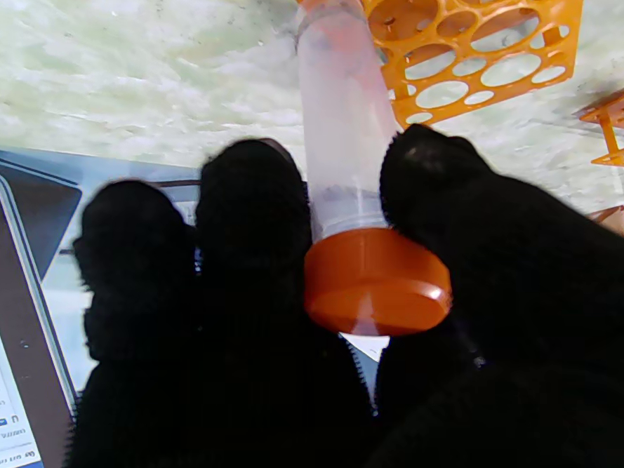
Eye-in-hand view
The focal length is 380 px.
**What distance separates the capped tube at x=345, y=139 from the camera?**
11.5 cm.

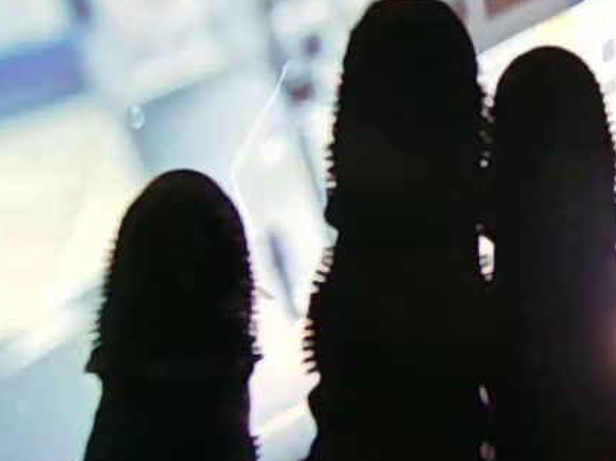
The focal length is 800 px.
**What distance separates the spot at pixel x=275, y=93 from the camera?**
73.8 cm.

